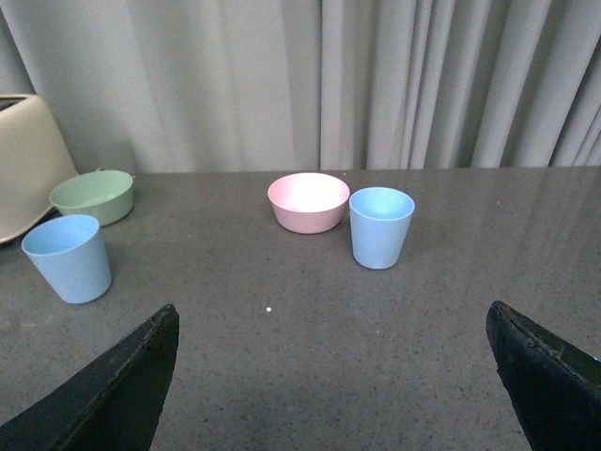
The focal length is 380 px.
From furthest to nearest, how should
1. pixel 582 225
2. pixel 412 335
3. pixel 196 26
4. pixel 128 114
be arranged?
1. pixel 128 114
2. pixel 196 26
3. pixel 582 225
4. pixel 412 335

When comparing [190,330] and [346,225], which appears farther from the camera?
[346,225]

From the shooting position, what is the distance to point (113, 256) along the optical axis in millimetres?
507

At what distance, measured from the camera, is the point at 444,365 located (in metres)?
0.353

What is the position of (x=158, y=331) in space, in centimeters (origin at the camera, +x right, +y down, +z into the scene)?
(-3.3, 2.3, 8.5)

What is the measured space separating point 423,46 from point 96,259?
0.549 meters

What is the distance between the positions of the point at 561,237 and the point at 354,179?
1.103 feet

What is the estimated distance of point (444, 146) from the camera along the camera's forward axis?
71.9 centimetres

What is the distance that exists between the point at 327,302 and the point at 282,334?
68 millimetres

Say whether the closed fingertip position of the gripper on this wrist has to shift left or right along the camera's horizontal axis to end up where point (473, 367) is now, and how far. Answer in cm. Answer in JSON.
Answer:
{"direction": "right", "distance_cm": 15.5}

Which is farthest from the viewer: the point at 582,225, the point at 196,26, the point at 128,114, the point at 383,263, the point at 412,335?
the point at 128,114

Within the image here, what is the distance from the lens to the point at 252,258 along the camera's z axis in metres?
0.497

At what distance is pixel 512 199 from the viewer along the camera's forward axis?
2.051 ft

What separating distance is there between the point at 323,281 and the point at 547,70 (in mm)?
543

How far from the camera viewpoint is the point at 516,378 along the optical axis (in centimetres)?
8.7

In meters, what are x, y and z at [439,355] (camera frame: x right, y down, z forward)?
(0.136, 0.123, 0.362)

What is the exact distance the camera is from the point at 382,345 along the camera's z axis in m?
0.374

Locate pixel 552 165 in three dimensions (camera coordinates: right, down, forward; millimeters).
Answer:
(500, -127, 736)

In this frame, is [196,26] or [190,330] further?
[196,26]

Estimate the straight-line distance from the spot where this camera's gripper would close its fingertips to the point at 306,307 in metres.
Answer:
0.326

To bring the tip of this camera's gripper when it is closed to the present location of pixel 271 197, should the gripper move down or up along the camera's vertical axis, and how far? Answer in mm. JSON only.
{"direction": "up", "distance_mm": 70}

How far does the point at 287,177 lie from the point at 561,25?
49.6 centimetres

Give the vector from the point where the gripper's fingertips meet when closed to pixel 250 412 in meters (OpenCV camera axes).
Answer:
(-0.051, 0.133, 0.217)

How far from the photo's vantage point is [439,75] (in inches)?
23.70

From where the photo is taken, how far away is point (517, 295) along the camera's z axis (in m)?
0.430

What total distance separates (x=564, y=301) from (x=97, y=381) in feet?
1.614

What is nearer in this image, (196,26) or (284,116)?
(196,26)
